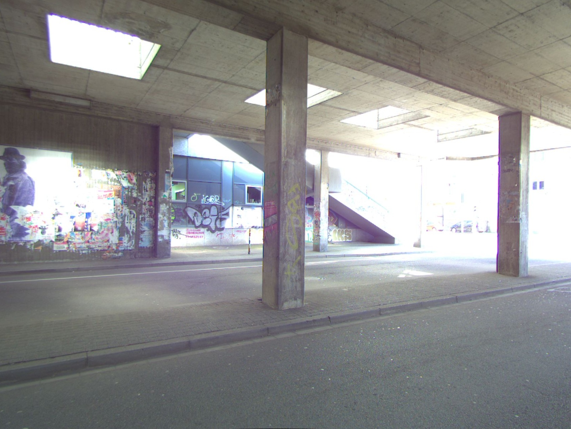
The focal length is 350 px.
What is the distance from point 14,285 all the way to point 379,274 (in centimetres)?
825

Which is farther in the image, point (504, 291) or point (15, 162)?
point (15, 162)

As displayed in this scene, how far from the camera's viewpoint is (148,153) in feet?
39.9

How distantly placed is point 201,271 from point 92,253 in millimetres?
4371

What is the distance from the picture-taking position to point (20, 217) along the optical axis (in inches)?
403

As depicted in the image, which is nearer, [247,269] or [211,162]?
[247,269]

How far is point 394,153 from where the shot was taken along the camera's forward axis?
733 inches

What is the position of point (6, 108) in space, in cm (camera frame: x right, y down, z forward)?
(-804, -294, 1000)

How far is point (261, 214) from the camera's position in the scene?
5552 millimetres

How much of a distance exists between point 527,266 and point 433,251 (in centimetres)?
667

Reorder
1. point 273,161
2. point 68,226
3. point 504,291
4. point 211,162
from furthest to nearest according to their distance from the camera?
point 211,162, point 68,226, point 504,291, point 273,161

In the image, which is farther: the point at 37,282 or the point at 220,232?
the point at 220,232

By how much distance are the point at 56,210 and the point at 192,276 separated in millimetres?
5408

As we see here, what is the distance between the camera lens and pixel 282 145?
17.3 feet

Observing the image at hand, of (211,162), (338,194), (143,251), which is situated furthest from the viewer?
(338,194)

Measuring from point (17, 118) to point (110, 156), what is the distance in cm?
261

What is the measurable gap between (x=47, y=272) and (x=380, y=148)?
15.1 meters

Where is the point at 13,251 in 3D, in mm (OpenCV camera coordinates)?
(-7976, 1040, 10132)

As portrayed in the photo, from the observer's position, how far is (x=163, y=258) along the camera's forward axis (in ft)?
37.6

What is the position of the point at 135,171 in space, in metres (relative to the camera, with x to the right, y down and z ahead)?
(-5.15, -1.41, 11.97)

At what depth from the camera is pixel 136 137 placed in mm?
11954

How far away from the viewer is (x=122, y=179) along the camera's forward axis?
11.7 m

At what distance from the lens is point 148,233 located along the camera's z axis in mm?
12174
